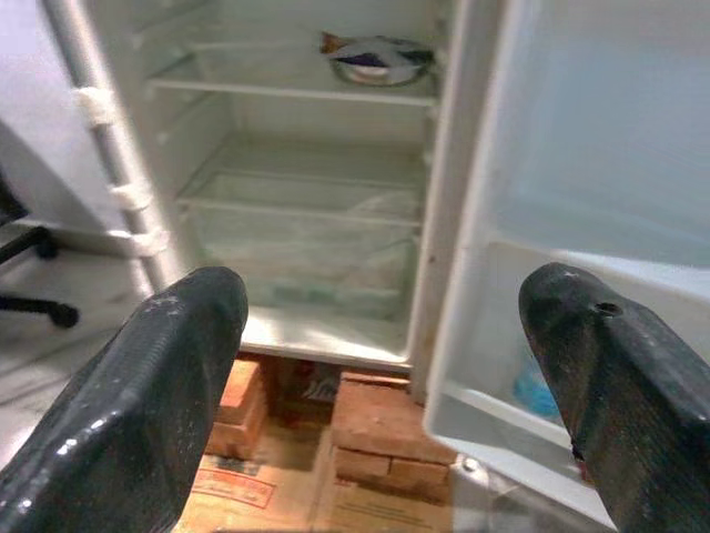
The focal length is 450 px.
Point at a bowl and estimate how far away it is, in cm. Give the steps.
Location: (377, 76)
Edge pixels: (333, 71), (423, 76)
Size in the image = √((423 − 333)² + (76 − 71)²) = 90 px
Actual size ≈ 11.3 cm
Depth = focal length × actual size / size in the image = 450 × 11.3 / 90 = 56.5 cm
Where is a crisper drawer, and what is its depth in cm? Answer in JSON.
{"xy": [301, 238], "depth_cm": 72.0}
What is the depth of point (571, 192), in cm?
39.1
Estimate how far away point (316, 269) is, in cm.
76.0
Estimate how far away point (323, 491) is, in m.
0.81
